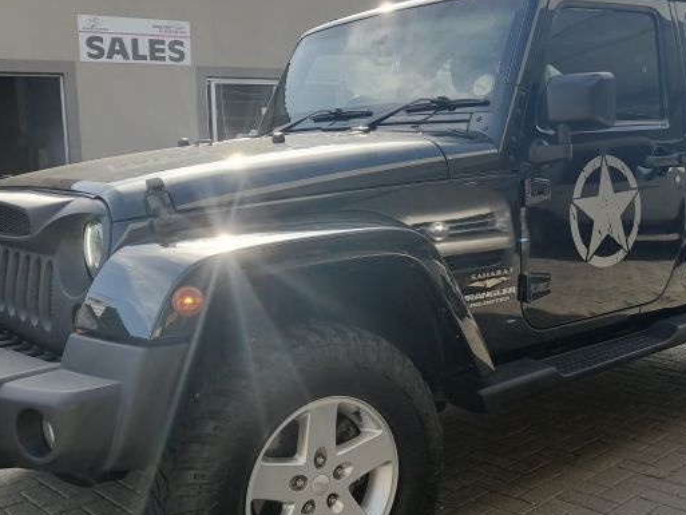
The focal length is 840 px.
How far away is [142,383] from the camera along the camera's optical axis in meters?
2.14

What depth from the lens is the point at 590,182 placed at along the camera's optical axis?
334cm

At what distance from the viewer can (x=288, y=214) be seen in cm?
262

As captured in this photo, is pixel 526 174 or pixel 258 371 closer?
pixel 258 371

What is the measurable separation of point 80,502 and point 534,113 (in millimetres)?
2423

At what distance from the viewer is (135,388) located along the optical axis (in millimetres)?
2134

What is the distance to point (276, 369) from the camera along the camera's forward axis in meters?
2.34

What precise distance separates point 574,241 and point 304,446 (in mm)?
1464

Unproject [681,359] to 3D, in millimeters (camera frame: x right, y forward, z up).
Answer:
(2213, 5431, -665)

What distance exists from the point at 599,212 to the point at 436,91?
2.70 feet

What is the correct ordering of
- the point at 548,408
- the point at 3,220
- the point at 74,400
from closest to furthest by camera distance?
1. the point at 74,400
2. the point at 3,220
3. the point at 548,408

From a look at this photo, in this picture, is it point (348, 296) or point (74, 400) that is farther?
point (348, 296)

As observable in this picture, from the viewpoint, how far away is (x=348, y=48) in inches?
155

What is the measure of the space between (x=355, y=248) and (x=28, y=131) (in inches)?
379

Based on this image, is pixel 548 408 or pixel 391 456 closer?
pixel 391 456

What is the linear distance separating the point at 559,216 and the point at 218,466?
1.69m

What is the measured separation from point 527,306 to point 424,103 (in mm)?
889

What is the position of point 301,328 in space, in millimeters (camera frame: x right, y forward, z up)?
(-120, 2468, -206)

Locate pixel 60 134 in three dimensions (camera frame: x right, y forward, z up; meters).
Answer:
(-3.34, 10.17, 1.46)

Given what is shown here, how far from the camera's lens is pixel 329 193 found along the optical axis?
2.70 meters

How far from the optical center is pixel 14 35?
946 cm

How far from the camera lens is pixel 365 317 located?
287 cm

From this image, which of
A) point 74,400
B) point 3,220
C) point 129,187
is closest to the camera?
point 74,400
